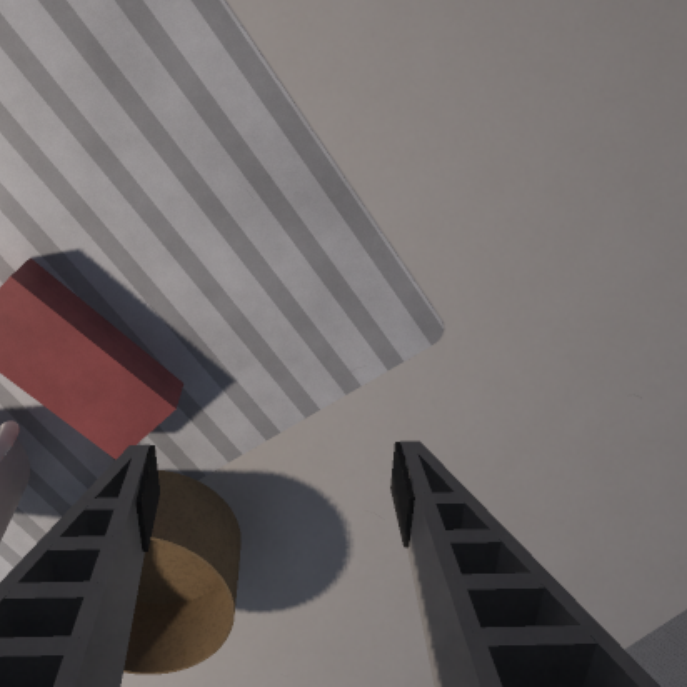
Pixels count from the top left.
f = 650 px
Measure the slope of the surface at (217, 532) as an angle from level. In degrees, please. 89°
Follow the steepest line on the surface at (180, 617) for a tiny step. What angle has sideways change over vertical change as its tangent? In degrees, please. 1°
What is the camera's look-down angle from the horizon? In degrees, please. 61°
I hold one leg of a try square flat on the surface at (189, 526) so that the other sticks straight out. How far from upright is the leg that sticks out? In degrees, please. 90°
